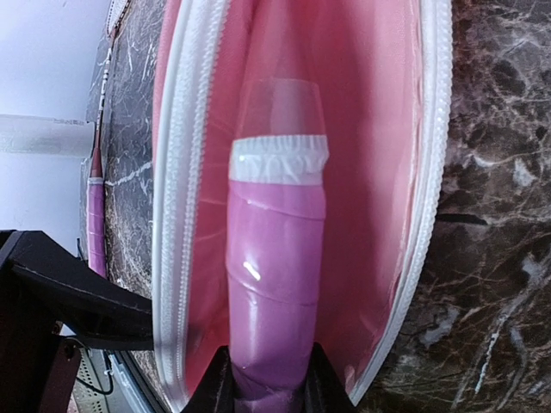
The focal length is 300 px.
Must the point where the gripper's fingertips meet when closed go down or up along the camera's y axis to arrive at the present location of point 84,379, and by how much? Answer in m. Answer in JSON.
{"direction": "down", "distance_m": 0.391}

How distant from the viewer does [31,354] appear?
0.088 meters

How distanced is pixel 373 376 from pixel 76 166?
2.313 ft

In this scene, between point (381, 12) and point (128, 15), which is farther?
point (128, 15)

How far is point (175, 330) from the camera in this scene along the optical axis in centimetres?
7.8

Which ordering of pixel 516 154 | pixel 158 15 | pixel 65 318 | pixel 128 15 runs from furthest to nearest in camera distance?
pixel 128 15 > pixel 158 15 > pixel 65 318 > pixel 516 154

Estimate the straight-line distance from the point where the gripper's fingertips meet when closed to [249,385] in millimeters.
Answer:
28

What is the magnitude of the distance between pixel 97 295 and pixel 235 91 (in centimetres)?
9.0

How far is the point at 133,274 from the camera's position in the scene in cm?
26.0

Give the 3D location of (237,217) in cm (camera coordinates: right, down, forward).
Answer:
(-0.7, 0.2, 6.3)

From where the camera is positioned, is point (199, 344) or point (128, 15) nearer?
point (199, 344)

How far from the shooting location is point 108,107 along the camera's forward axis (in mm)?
355

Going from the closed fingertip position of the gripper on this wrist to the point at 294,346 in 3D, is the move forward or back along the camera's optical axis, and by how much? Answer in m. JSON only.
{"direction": "back", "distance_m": 0.029}

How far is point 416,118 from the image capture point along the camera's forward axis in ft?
0.221

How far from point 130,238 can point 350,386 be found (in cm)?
24.0

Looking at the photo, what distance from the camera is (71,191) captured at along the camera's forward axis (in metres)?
0.585

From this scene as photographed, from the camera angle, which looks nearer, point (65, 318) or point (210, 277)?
point (210, 277)

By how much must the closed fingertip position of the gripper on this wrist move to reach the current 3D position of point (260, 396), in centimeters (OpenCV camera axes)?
(-0.2, -0.2, -2.7)

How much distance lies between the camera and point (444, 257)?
0.226 ft

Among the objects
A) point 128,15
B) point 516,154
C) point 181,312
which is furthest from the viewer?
point 128,15

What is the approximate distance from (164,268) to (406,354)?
7.4 centimetres

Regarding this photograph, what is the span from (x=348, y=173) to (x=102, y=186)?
1.182 feet

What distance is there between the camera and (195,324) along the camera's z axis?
0.083 meters

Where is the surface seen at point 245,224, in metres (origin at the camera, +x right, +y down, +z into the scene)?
(-0.005, 0.004, 0.062)

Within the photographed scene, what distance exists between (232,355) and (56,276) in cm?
7.4

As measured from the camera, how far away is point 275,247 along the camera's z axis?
0.199ft

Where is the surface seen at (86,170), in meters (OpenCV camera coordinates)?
(-0.348, -0.070, 0.491)
